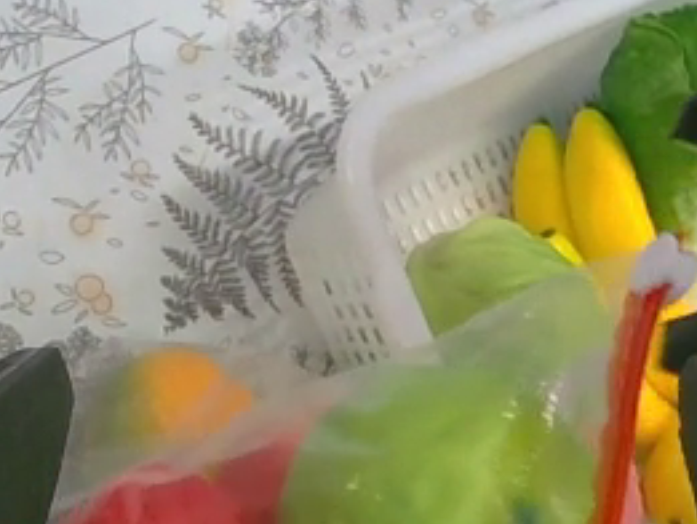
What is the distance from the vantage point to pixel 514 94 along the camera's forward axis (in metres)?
0.50

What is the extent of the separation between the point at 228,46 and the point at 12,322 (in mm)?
150

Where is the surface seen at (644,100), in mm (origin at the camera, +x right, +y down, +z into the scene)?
(134, -73, 467)

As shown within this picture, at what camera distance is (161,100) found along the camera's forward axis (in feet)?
1.39

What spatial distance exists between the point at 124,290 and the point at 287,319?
0.244 feet

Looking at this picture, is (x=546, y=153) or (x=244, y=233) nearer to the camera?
(x=244, y=233)

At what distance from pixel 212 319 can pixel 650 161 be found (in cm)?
21.1

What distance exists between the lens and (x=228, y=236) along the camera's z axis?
1.422ft

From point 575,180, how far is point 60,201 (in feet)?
0.77

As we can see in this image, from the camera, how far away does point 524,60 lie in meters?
0.42

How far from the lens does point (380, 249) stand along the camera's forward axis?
34.4 centimetres

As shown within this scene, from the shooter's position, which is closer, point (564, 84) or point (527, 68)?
point (527, 68)

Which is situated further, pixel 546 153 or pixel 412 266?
pixel 546 153

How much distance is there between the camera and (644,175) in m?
0.48

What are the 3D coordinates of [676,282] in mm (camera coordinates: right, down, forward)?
(78, 5, 246)

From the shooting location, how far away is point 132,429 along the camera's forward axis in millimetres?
350

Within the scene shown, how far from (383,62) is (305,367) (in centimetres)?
15.2

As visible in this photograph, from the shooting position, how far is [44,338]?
38.1 cm

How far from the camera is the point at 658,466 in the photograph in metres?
0.46

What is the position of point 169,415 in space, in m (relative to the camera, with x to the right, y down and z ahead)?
(-0.059, 0.050, 0.347)

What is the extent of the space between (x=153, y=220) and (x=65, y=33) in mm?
79
